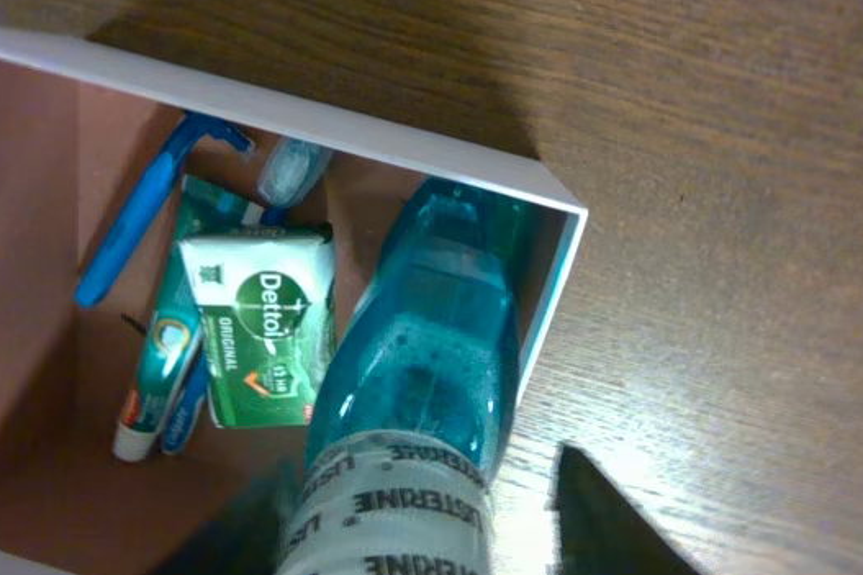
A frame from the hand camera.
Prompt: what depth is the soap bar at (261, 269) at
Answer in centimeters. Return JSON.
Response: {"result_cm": 19.5}

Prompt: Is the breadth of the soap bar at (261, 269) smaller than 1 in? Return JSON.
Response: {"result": false}

